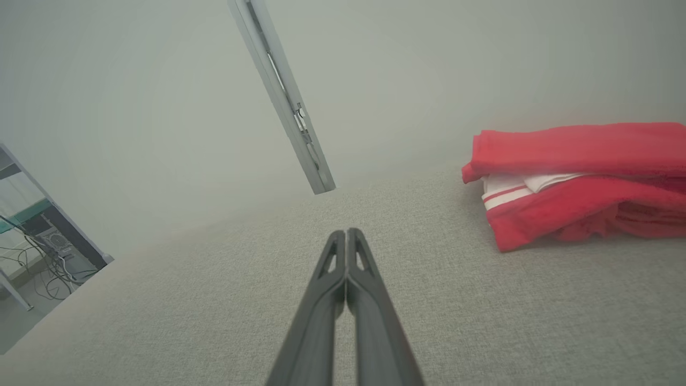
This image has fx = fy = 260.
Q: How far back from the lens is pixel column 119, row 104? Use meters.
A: Roughly 0.643 m from the viewpoint.
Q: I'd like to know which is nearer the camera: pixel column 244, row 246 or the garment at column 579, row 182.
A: That's the garment at column 579, row 182.
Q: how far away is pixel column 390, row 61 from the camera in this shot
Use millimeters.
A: Its depth is about 533 mm.
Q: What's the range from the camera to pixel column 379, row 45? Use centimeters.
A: 52.0 cm.
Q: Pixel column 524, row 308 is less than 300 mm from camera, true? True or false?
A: true
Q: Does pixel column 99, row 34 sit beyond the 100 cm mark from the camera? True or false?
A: false
